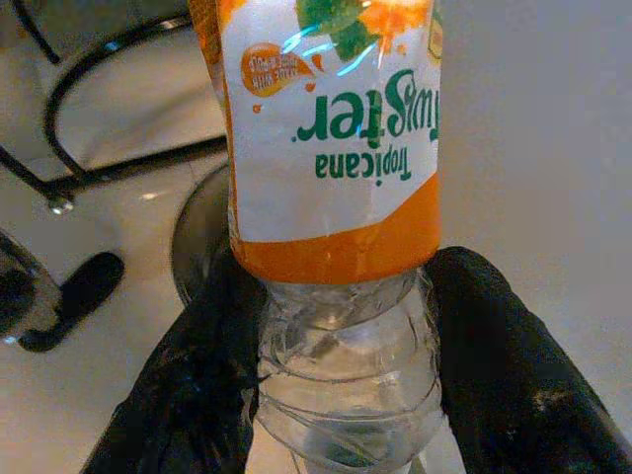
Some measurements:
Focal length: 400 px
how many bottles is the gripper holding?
just one
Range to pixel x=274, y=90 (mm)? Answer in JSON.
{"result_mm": 61}
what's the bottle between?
the two black gripper fingers
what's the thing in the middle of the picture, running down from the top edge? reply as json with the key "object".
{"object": "plastic bottle"}
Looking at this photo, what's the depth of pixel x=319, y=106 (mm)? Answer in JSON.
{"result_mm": 61}
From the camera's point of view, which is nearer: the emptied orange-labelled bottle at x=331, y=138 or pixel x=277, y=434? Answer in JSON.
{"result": "emptied orange-labelled bottle at x=331, y=138"}
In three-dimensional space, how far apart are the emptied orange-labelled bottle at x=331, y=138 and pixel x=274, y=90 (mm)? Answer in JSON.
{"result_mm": 11}
